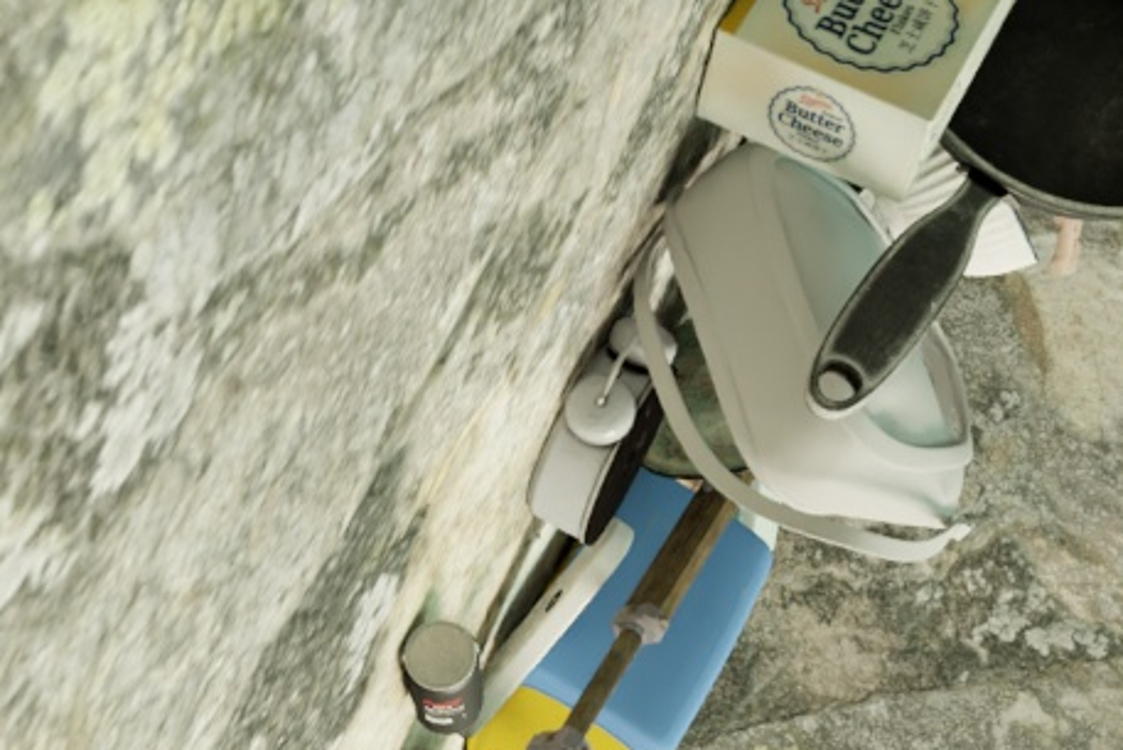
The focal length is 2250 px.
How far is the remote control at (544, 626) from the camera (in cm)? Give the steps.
Edges: (629, 524), (473, 719)
Actual span across the view ≈ 12.3 cm
Span in pixels = √((629 − 473)² + (719 − 524)²) = 250 px
Depth = focal length × actual span / span in pixels = 2250 × 12.3 / 250 = 110.7 cm
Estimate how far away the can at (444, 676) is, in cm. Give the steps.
Edges: (441, 618), (441, 734)
Actual span across the view ≈ 4.9 cm
Span in pixels = 734 − 618 = 116 px
Depth = focal length × actual span / span in pixels = 2250 × 4.9 / 116 = 95.0 cm
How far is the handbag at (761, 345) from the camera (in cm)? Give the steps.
Edges: (691, 179), (935, 554)
Actual span across the view ≈ 21.4 cm
Span in pixels = √((935 − 691)² + (554 − 179)²) = 447 px
Depth = focal length × actual span / span in pixels = 2250 × 21.4 / 447 = 107.7 cm
